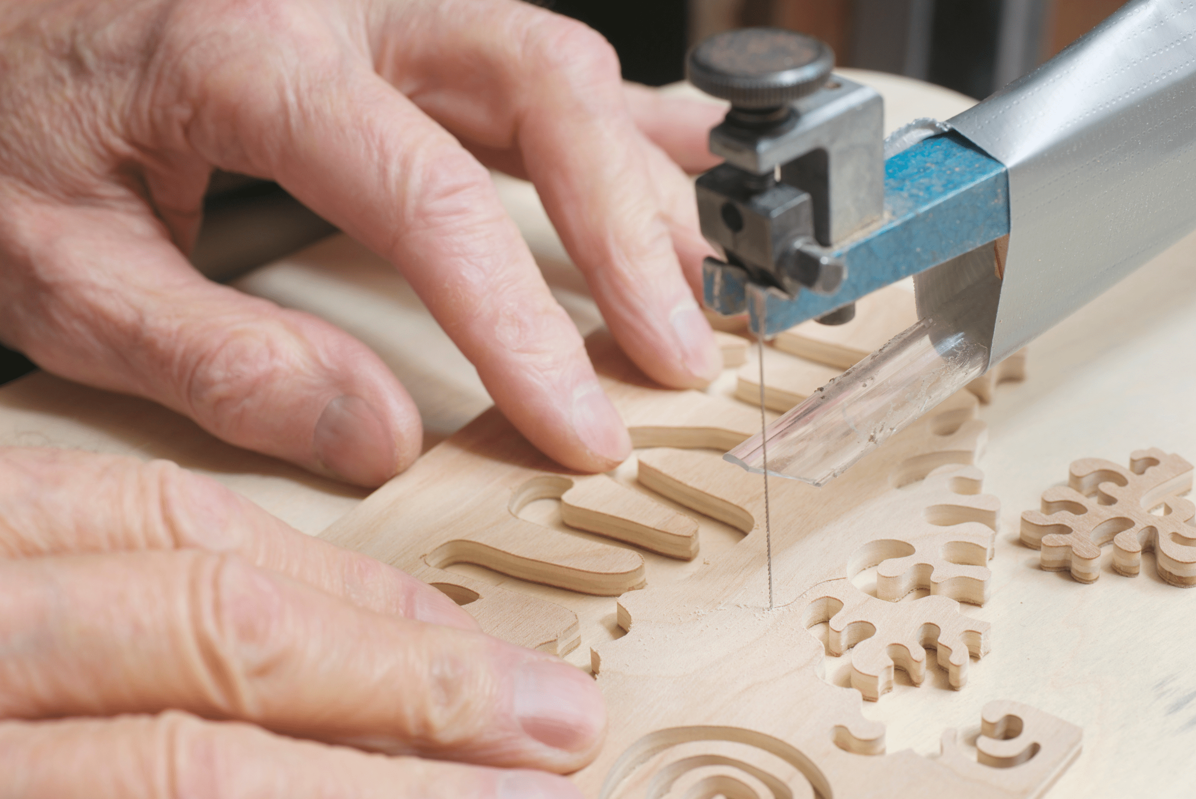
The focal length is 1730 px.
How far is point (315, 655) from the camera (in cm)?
27.2
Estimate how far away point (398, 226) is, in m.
0.375
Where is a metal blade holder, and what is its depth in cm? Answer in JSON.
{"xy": [785, 171], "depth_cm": 28.5}
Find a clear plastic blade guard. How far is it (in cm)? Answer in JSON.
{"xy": [867, 405], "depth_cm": 33.4}
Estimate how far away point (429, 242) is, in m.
0.373
